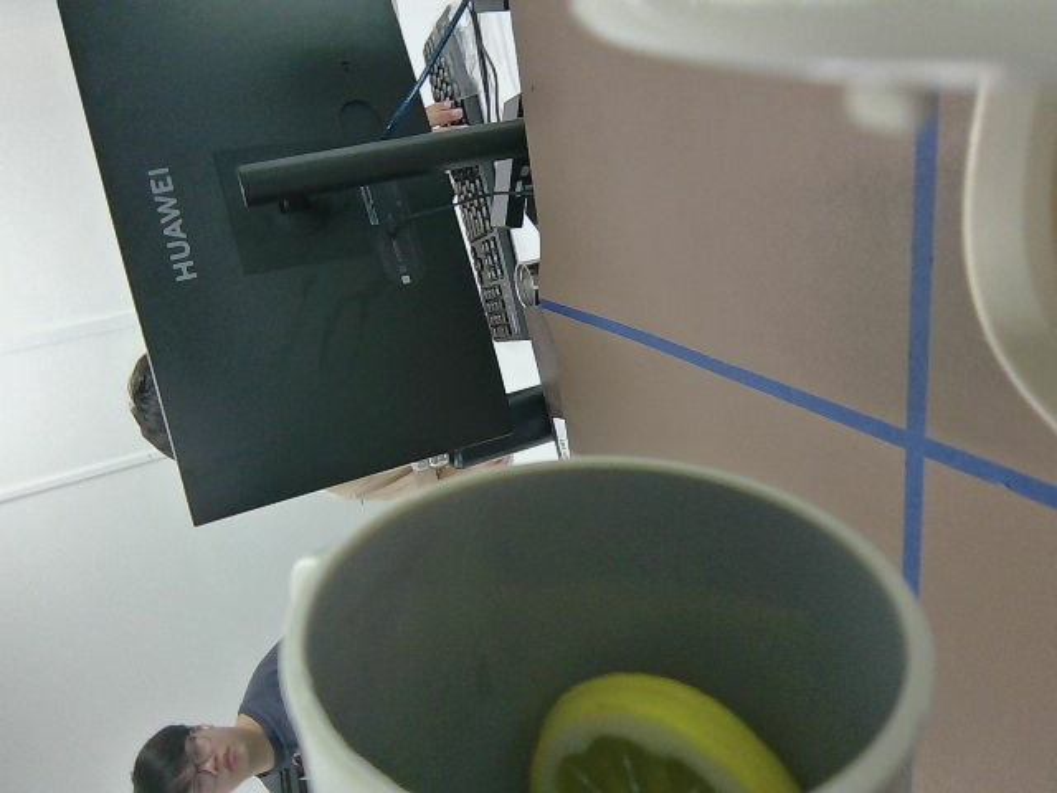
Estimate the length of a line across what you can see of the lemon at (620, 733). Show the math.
True size ≈ 4.1 cm
Endpoints: (540, 733), (755, 733)
Apparent size = 755 - 540 = 215 px
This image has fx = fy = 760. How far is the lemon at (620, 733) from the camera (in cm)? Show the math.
Distance = focal length * true size / apparent size = 760 * 4.1 / 215 = 14.5 cm
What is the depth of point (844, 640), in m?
0.13
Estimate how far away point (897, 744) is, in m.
0.10
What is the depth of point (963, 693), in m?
0.36
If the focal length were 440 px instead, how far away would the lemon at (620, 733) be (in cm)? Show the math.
Distance = focal length * true size / apparent size = 440 * 4.1 / 215 = 8.4 cm
